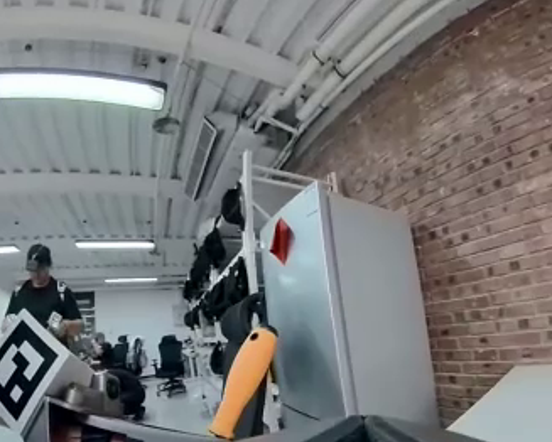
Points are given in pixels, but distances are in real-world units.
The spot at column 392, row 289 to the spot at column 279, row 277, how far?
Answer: ~48.1 cm.
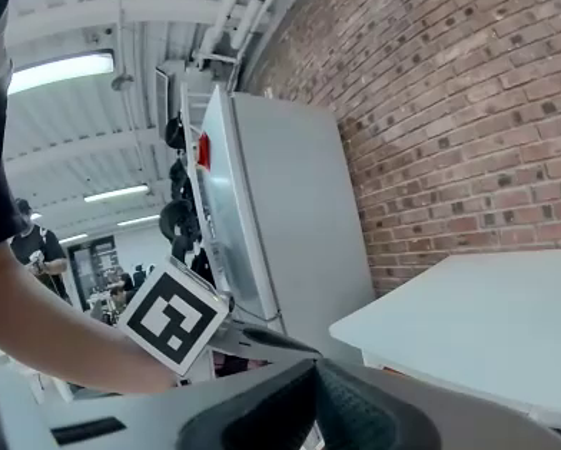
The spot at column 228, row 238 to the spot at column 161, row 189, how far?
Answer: ~430.1 cm.
